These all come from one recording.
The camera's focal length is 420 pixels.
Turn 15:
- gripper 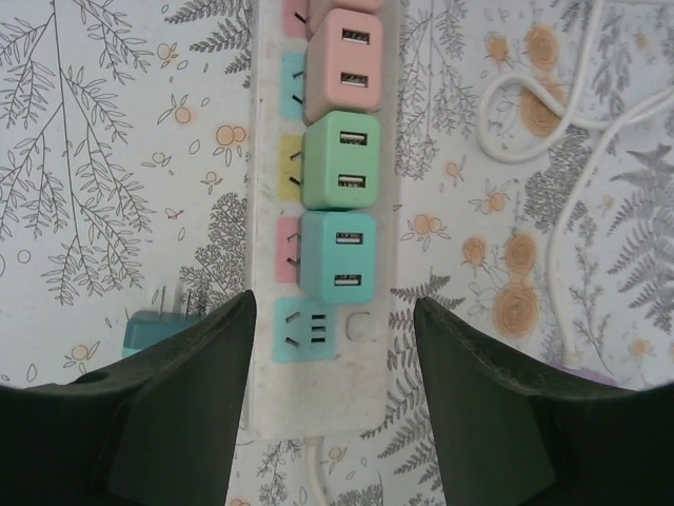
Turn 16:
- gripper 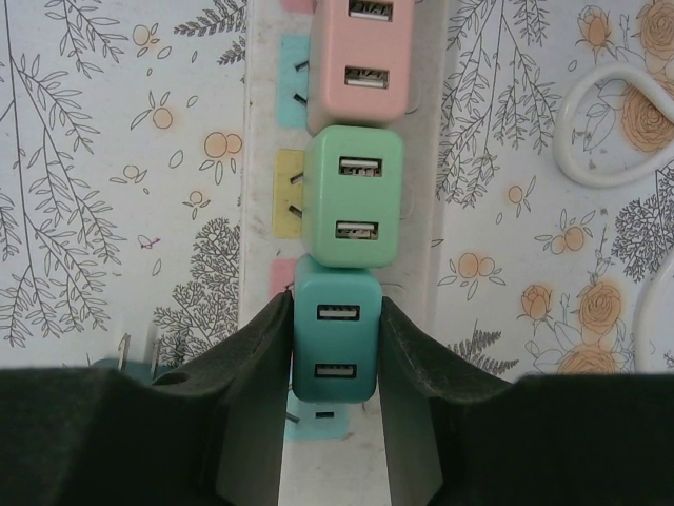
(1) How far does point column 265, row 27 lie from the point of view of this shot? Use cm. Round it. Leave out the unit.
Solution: 15
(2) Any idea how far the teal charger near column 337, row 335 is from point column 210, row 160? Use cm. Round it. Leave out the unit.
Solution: 10
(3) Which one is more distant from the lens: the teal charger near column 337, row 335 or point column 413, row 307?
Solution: point column 413, row 307
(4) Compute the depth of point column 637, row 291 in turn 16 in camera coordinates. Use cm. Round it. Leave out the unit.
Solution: 23
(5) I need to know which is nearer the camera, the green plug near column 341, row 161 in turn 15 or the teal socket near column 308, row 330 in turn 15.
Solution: green plug
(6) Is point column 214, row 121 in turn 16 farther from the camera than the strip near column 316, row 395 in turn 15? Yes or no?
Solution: no
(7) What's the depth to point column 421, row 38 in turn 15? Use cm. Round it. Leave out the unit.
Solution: 27
